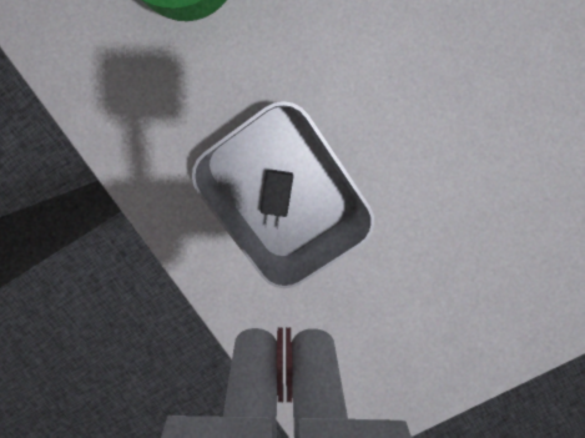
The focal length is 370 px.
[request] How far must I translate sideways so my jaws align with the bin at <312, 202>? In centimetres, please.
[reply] It's 3.4cm to the right.
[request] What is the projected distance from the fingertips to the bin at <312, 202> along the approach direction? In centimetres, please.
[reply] I'd say 28.2cm.
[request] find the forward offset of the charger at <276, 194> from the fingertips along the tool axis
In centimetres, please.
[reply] Roughly 26.5cm ahead of the tips.
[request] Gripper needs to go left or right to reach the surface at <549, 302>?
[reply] Right.
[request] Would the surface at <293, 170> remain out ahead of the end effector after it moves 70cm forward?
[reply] Nope.
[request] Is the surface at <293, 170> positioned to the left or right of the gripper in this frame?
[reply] Confirmed: right.
